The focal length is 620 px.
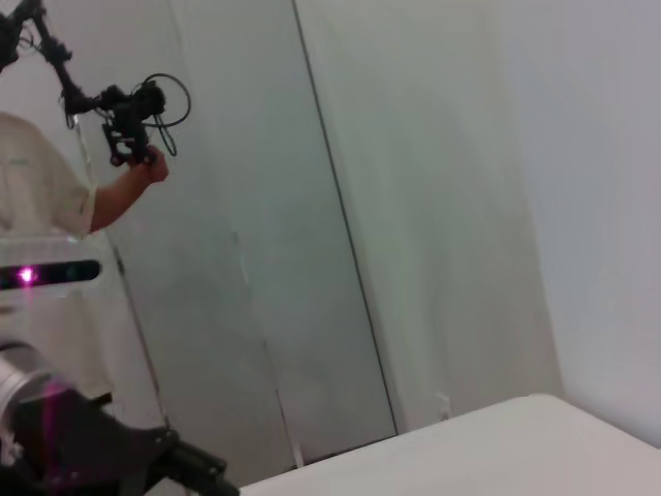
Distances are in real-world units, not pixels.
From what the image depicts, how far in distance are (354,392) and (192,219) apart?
75.4 centimetres

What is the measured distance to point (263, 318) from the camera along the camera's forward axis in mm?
1962

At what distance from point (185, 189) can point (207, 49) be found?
412 mm

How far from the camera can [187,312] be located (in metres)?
1.967

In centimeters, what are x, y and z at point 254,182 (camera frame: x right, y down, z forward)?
(-24.1, -19.6, 181.8)

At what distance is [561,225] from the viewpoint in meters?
0.714

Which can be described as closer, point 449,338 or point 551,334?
point 551,334

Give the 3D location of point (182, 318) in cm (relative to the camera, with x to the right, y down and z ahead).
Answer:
(-48.8, 21.8, 197.3)

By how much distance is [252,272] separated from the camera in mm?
1913

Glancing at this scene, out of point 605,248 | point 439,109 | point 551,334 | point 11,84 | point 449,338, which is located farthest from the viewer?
point 11,84

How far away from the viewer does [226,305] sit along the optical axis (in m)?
1.956

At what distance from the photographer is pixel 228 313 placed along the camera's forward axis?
1965mm

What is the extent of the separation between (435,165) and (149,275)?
1.172 metres

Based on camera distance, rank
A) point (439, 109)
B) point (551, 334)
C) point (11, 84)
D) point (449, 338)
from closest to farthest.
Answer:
point (551, 334), point (439, 109), point (449, 338), point (11, 84)

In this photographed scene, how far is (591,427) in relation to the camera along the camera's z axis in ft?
2.344

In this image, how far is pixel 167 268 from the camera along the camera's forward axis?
6.303ft

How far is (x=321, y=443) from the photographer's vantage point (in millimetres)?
2074

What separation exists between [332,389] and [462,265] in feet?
3.526

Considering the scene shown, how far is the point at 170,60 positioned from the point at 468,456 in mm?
1336

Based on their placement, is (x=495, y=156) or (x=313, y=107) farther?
(x=313, y=107)

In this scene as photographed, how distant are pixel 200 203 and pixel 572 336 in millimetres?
1313

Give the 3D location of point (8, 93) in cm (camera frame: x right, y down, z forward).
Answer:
(-90.2, -42.9, 173.3)

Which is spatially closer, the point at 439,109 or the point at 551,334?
the point at 551,334
